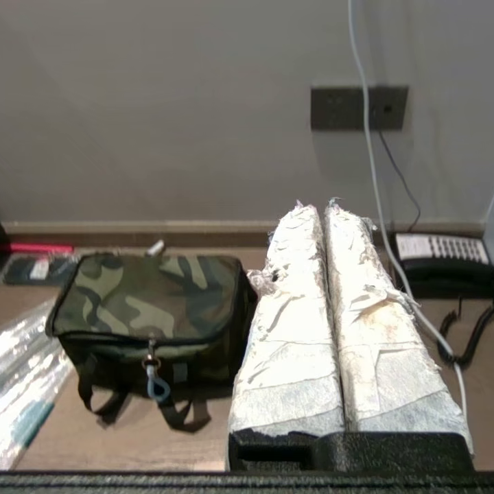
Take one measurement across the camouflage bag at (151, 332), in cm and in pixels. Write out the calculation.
Physical span ≈ 25.3 cm
Endpoints: (150, 397), (153, 257)
Span in pixels = √((153 − 150)² + (397 − 257)²) = 140 px
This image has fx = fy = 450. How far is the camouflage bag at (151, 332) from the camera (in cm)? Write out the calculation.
Distance = focal length × physical span / span in pixels = 450 × 25.3 / 140 = 81.3 cm
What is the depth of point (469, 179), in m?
0.942
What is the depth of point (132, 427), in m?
0.802
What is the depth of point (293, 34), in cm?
73.1
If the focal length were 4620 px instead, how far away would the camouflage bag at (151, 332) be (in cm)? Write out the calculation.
Distance = focal length × physical span / span in pixels = 4620 × 25.3 / 140 = 834.9 cm
